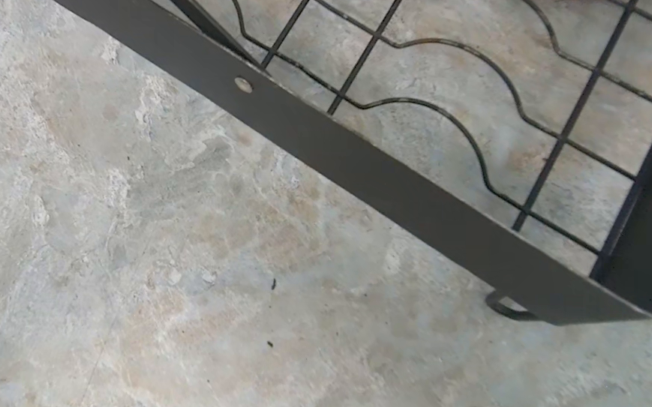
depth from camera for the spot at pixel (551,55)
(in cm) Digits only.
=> 28.9
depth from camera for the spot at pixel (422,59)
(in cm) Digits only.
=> 27.5
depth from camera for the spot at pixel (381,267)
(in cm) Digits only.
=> 25.1
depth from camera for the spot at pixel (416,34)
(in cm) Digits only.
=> 27.8
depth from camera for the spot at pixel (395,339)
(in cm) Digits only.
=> 24.5
